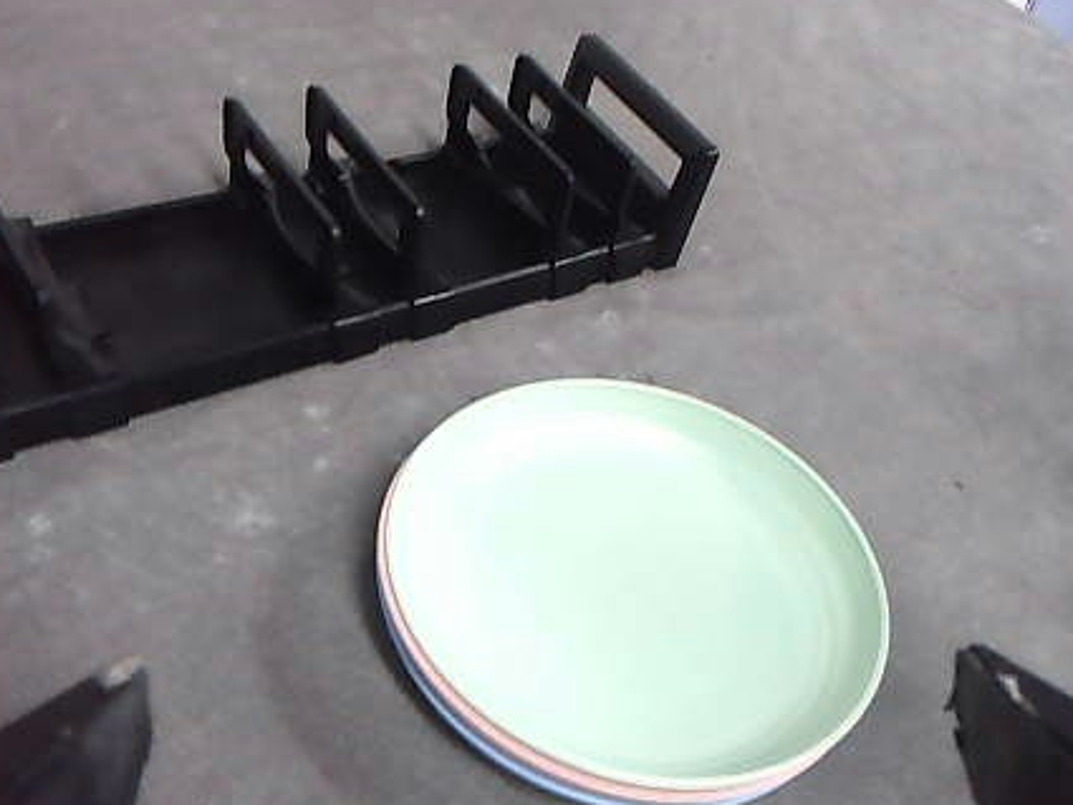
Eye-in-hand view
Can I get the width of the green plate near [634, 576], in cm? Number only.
20.3
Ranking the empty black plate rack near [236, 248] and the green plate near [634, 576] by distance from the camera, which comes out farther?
empty black plate rack
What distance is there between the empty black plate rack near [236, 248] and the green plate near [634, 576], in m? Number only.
0.258
